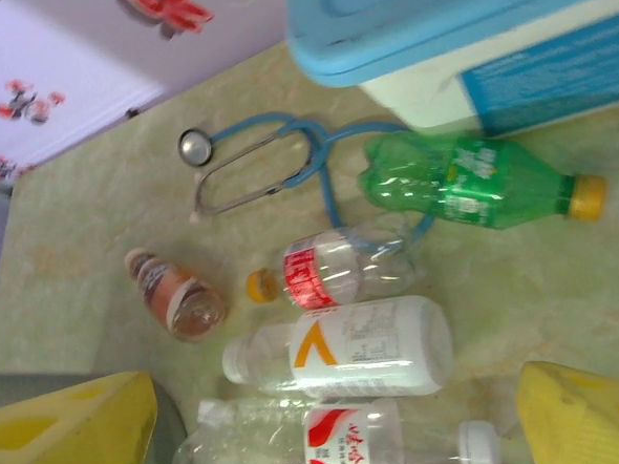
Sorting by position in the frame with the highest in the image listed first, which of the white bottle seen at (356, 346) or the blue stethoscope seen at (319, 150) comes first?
the blue stethoscope
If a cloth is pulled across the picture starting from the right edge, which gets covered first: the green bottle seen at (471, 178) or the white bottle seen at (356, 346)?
the green bottle
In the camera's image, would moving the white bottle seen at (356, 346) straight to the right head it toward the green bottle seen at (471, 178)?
yes
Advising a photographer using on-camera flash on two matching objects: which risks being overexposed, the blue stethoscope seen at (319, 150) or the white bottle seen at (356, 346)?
the white bottle
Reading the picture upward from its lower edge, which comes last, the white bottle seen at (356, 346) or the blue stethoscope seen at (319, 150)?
the blue stethoscope
